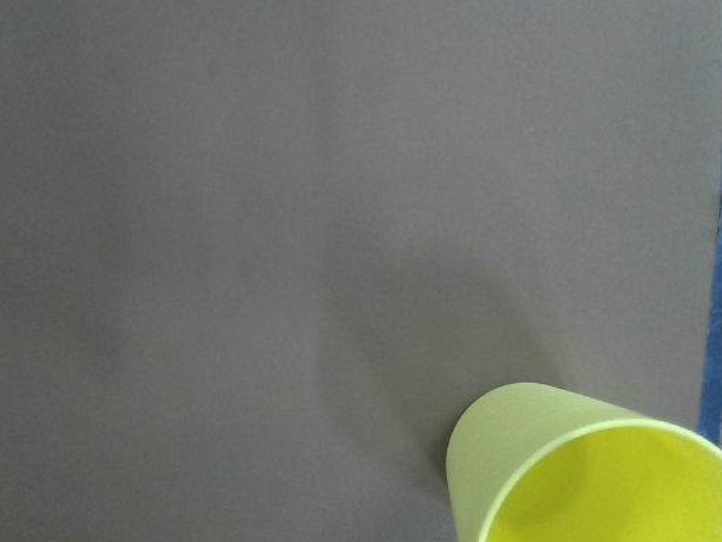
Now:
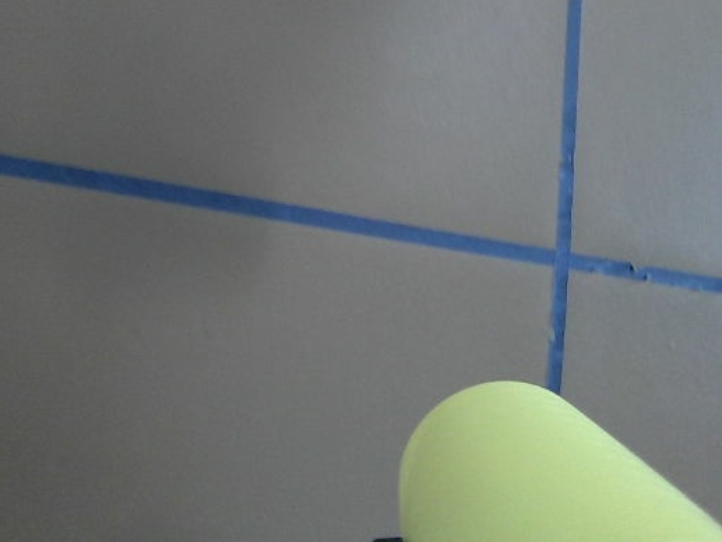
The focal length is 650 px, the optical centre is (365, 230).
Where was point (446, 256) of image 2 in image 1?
out of view
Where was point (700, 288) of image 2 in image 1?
out of view
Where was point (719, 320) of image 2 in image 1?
out of view
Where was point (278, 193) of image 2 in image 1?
out of view
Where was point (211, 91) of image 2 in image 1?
out of view
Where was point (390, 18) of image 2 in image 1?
out of view
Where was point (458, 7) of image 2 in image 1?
out of view
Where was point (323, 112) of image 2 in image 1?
out of view
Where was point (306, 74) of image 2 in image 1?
out of view
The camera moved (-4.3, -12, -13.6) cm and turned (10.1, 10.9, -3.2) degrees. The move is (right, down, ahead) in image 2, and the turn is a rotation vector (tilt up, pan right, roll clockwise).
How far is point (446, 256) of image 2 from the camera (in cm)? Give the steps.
In image 1: out of view, so can't triangulate
Estimated depth ≈ 38.5 cm
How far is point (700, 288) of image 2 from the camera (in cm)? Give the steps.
In image 1: out of view, so can't triangulate
Estimated depth ≈ 42.2 cm
